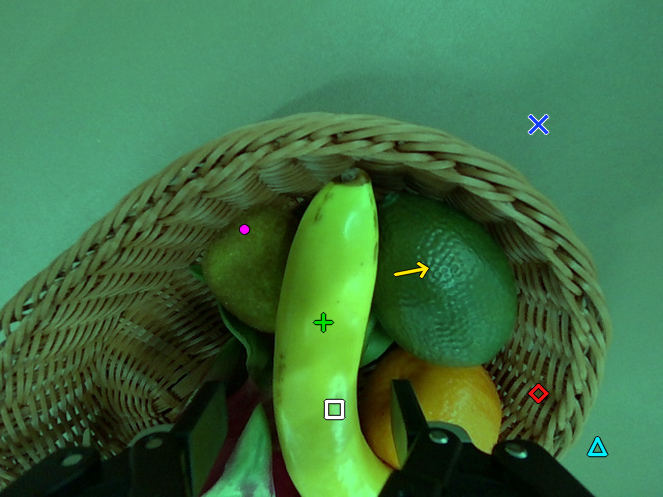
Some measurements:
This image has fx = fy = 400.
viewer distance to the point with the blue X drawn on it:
20.5 centimetres
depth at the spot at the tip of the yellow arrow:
15.9 centimetres
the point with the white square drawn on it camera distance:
16.2 centimetres
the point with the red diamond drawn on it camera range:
19.8 centimetres
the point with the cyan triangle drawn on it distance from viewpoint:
27.9 centimetres
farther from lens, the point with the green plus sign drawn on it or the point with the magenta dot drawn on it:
The point with the magenta dot drawn on it
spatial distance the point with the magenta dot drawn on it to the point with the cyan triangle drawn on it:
28.6 centimetres
